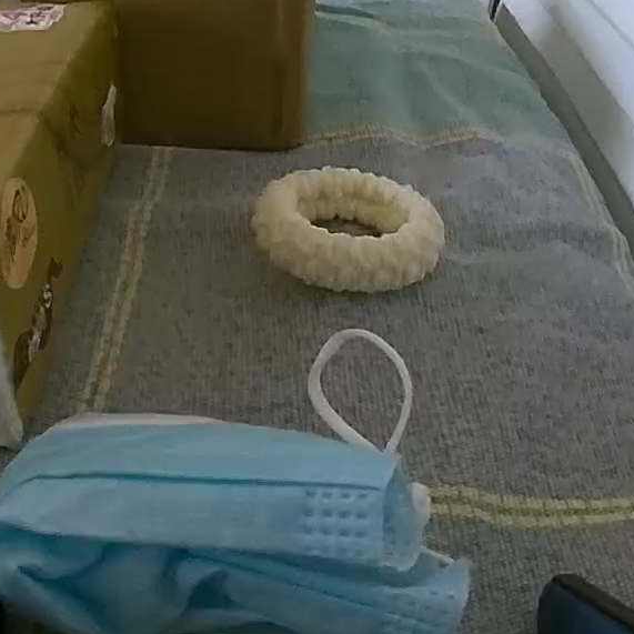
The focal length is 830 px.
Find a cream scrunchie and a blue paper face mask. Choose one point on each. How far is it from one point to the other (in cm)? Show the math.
Cream scrunchie: pixel (398, 259), depth ≈ 19.6 cm
Blue paper face mask: pixel (126, 534), depth ≈ 12.1 cm
Difference across the image ≈ 7.4 cm
Depth difference = 19.6 - 12.1 = 7.5 cm
Straight-line distance = √(difference across the image² + depth difference²) = √(7.4² + 7.5²) = 10.5 cm
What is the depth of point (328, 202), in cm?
21.4
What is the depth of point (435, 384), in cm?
18.9
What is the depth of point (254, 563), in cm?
12.2
